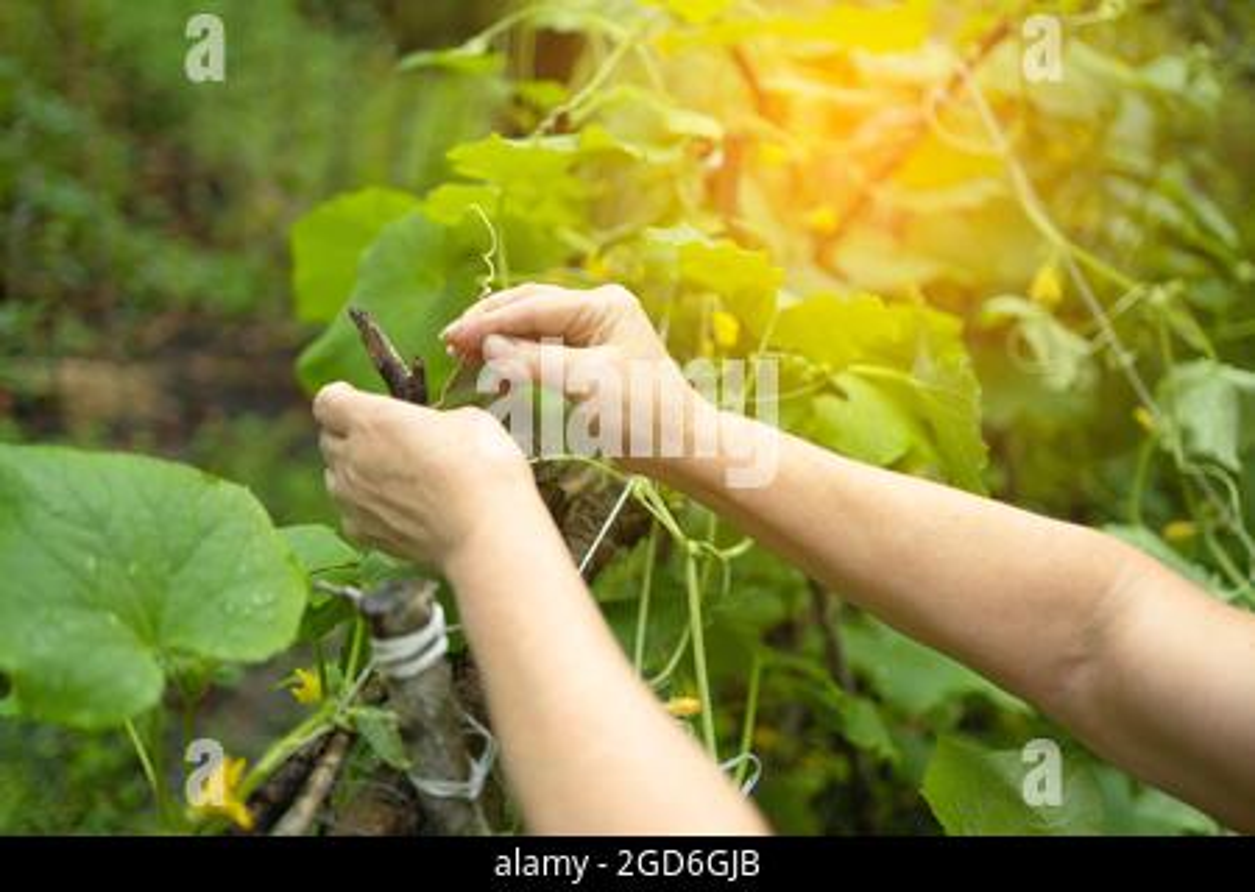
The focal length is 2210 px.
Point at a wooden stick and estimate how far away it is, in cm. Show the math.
Pixel: (391, 360)
Edge pixels: (350, 308), (425, 402)
Size in pixels = √((425 − 350)² + (402 − 308)²) = 120 px
Physical size ≈ 6.5 cm
Depth = focal length × physical size / size in pixels = 2210 × 6.5 / 120 = 119.7 cm
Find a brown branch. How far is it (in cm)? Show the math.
Pixel: (425, 706)
Edge pixels: (394, 581), (461, 834)
Size in pixels = √((461 − 394)² + (834 − 581)²) = 262 px
Physical size ≈ 12.9 cm
Depth = focal length × physical size / size in pixels = 2210 × 12.9 / 262 = 108.8 cm
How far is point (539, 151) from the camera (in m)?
1.417
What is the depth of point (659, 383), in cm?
119.9
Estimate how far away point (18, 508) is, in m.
1.081
